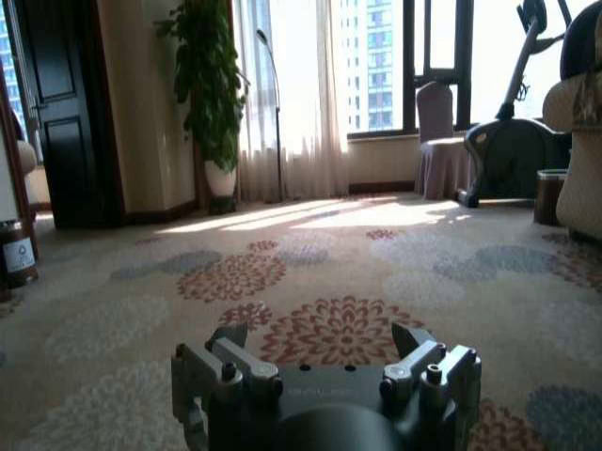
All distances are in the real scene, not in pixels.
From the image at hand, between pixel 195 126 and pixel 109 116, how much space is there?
2.418 feet

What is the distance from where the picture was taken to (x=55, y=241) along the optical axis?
2540mm

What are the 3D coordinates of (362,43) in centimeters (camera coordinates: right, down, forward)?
(66.0, -157.8, 349.8)

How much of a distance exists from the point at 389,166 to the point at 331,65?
108.0 centimetres

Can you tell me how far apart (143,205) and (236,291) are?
78.32 inches

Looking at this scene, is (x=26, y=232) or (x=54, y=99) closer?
(x=26, y=232)

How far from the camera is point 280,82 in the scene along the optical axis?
3.51 meters

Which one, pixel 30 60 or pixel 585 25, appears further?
pixel 30 60

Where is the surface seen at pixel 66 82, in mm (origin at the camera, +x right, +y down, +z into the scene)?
(-2171, -986, 2762)

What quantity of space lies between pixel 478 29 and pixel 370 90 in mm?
1240

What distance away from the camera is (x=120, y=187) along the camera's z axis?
286.1 centimetres

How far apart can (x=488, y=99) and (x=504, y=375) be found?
3.32 metres

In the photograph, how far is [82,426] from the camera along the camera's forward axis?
773 millimetres

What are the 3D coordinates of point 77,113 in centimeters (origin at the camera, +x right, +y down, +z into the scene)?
(-208.9, -78.2, 278.8)

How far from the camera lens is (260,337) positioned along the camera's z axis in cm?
107.5

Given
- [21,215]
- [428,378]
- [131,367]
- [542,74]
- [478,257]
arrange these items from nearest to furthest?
[428,378] → [131,367] → [478,257] → [21,215] → [542,74]

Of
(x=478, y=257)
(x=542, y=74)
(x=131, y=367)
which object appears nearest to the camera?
(x=131, y=367)

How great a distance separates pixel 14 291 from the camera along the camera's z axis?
5.270 ft

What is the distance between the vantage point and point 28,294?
5.123ft

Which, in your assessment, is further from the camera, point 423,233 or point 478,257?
point 423,233

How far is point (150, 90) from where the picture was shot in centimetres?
279.5

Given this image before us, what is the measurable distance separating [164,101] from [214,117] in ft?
1.75

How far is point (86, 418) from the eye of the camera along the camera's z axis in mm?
798
